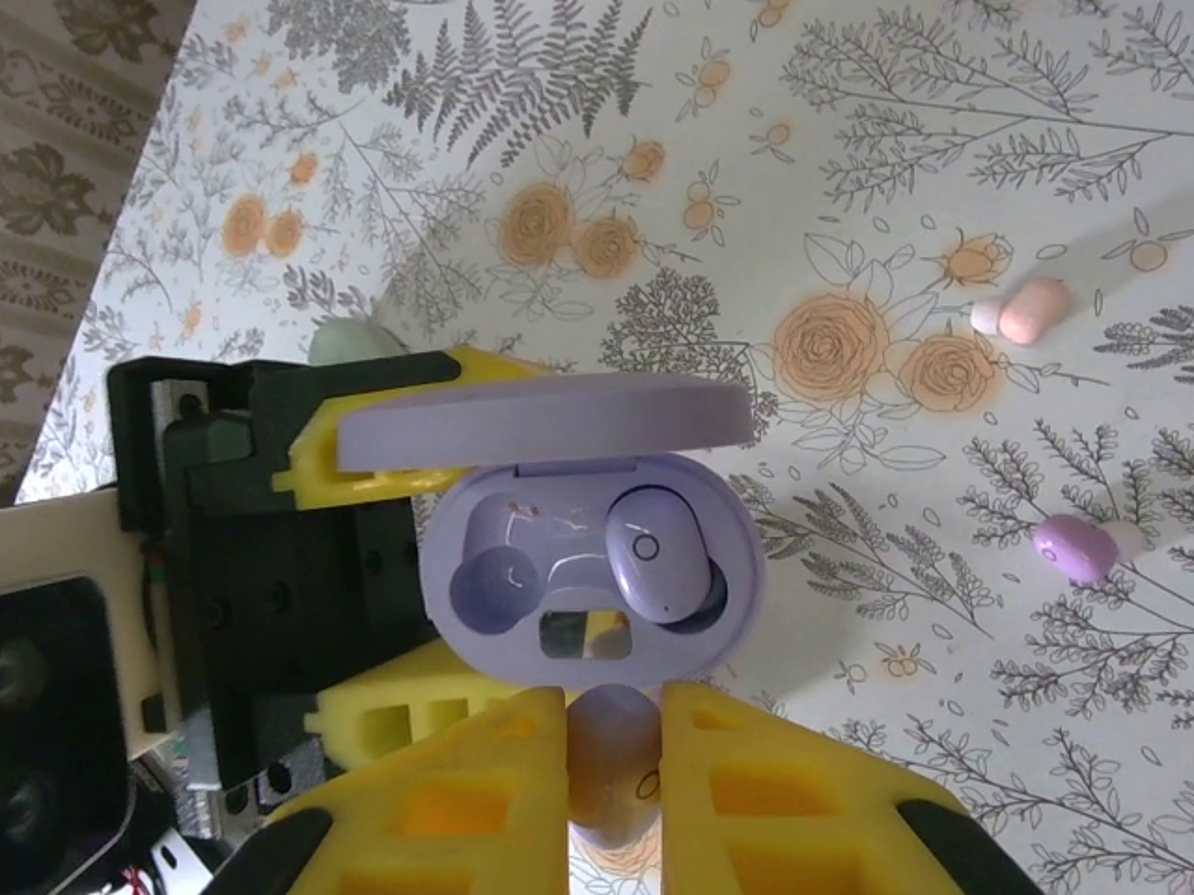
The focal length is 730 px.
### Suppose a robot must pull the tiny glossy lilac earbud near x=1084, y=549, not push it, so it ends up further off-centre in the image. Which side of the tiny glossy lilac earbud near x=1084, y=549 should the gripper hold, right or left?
right

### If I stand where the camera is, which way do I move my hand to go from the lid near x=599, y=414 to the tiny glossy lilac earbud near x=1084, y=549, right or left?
right

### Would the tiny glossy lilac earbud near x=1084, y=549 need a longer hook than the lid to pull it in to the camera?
yes

